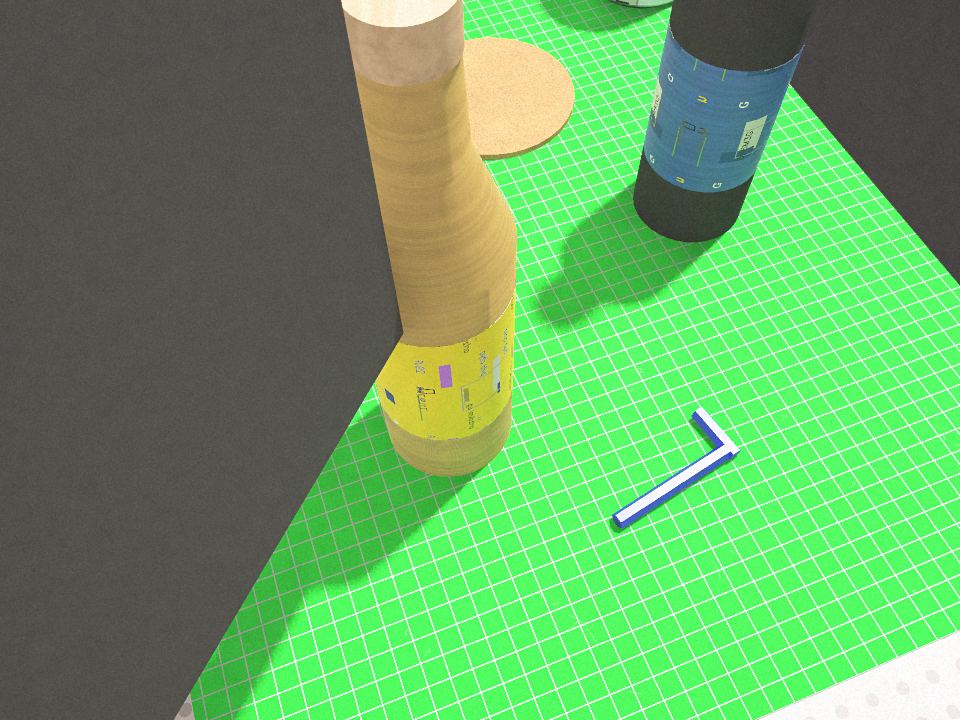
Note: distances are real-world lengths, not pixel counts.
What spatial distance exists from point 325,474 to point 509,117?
0.809 ft

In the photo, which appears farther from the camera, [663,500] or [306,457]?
[663,500]

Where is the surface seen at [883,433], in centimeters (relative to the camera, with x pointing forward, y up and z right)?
(38.4, -3.5, 19.1)

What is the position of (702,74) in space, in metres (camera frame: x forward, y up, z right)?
(0.355, 0.125, 0.097)

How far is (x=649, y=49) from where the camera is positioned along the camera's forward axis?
52.7 centimetres

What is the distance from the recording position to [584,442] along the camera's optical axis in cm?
38.5

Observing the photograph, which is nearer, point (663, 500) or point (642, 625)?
point (642, 625)

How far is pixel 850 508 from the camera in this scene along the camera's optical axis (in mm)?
366

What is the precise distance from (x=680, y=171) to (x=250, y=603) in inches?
11.27

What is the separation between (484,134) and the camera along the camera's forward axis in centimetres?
48.5

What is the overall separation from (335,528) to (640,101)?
31.8 centimetres

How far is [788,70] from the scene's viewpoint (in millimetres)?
355

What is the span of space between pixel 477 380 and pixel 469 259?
0.068 meters

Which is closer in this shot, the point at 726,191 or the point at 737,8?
the point at 737,8

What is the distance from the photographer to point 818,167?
18.56 inches

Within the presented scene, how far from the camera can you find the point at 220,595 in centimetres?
21.2

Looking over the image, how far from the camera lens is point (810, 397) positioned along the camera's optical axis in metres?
0.395
